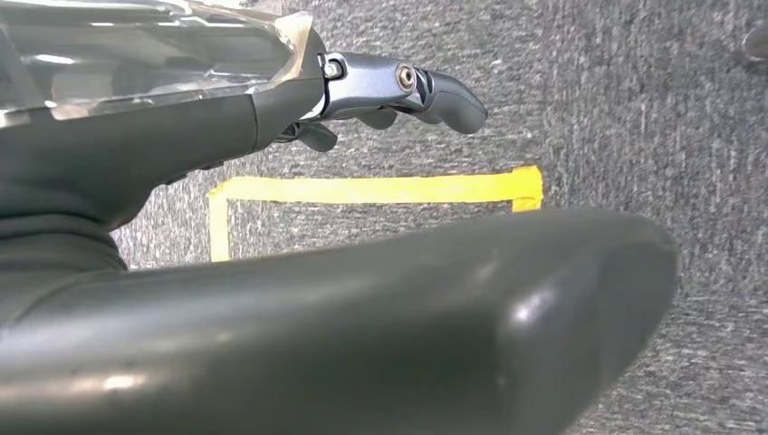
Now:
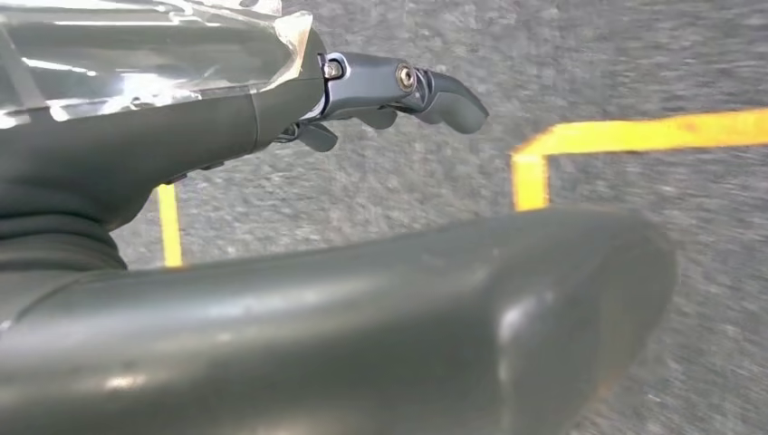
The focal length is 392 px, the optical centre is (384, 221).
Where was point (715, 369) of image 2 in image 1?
[658, 378]
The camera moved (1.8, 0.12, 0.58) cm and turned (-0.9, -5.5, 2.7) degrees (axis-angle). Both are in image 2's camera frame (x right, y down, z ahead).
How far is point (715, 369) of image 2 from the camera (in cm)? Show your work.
Match in image 1: (658, 378)
Lens distortion: small
Without the rotation = (658, 378) rotated by (0.9, 5.5, -2.7) degrees = (724, 368)
Parallax in x = 724 − 715 = 9 px, too small to triangulate
Depth ≈ 51.4 cm
